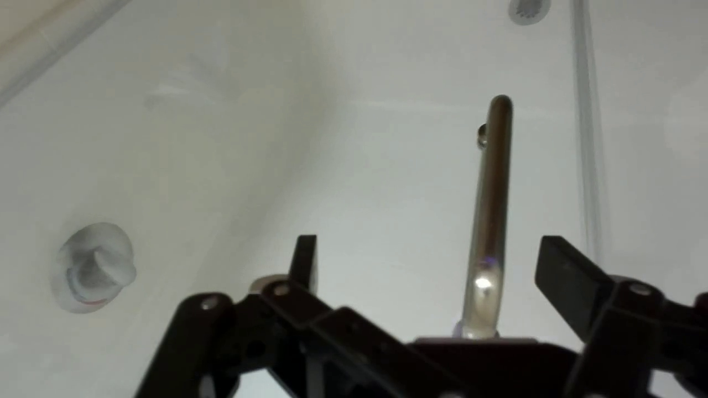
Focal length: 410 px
Along the camera's viewing axis, point 100,199 is 77.0 centimetres out.
Along the camera's viewing axis, point 394,360 is 8.2 centimetres out.
The nearer to the camera, of point 37,364 and point 637,321, is point 637,321.
The actual distance between point 637,321 and point 394,360 is close to 5.9 centimetres.
The distance of point 100,199 from point 119,88 is about 21.5 centimetres.
Between point 119,88 and point 607,370, the one that comes first in depth is point 607,370.
The Euclidean distance from point 37,364 to point 607,370 measures 90.8 centimetres.
Point 138,119 appears at a camera distance of 81.8 centimetres.
